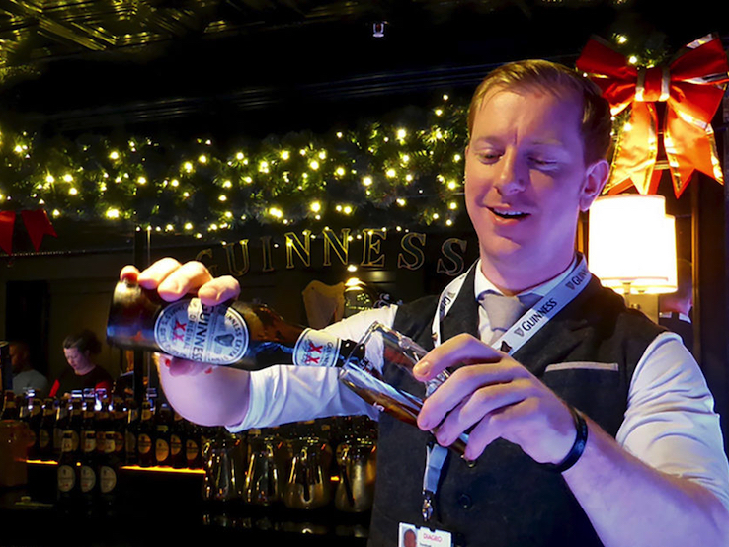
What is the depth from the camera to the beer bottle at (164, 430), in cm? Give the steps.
Opposite edges: (164, 402), (161, 466)
Actual size parallel to the image plane ≈ 30.4 cm
Size in pixels = √((164 − 161)² + (466 − 402)²) = 64 px
Focal length ≈ 700 px
Distance = focal length × actual size ÷ size in pixels = 700 × 30.4 ÷ 64 = 332.5 cm
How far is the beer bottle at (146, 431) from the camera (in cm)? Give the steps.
Opposite edges: (148, 394), (146, 467)
Actual size parallel to the image plane ≈ 35.0 cm
Size in pixels = √((148 − 146)² + (467 − 394)²) = 73 px
Distance = focal length × actual size ÷ size in pixels = 700 × 35.0 ÷ 73 = 335.6 cm
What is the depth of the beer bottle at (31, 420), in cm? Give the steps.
Opposite edges: (36, 390), (28, 456)
Actual size parallel to the image plane ≈ 34.9 cm
Size in pixels = √((36 − 28)² + (456 − 390)²) = 66 px
Distance = focal length × actual size ÷ size in pixels = 700 × 34.9 ÷ 66 = 370.2 cm
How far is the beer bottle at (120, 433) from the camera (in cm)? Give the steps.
Opposite edges: (120, 396), (122, 464)
Actual size parallel to the image plane ≈ 33.2 cm
Size in pixels = √((122 − 120)² + (464 − 396)²) = 68 px
Distance = focal length × actual size ÷ size in pixels = 700 × 33.2 ÷ 68 = 341.8 cm
